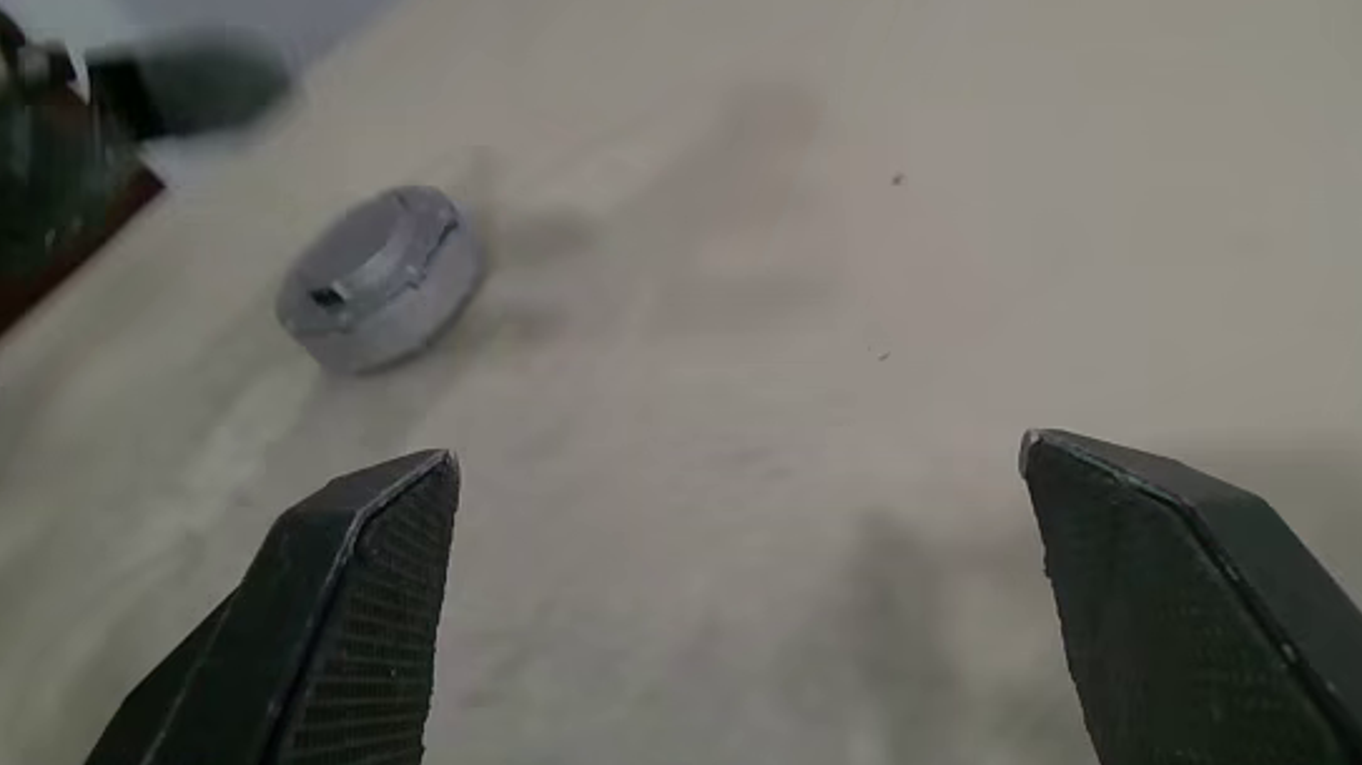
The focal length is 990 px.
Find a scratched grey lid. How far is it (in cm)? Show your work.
Position in the image: (385, 279)
Edges: (311, 353), (456, 208)
Span in the image = sqrt((456 - 311)^2 + (353 - 208)^2) = 205 px
True span: about 8.4 cm
Distance from the camera = focal length * true span / span in the image = 990 * 8.4 / 205 = 40.6 cm
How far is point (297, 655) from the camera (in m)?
0.07
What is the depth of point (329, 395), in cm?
40.3
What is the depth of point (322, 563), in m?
0.07
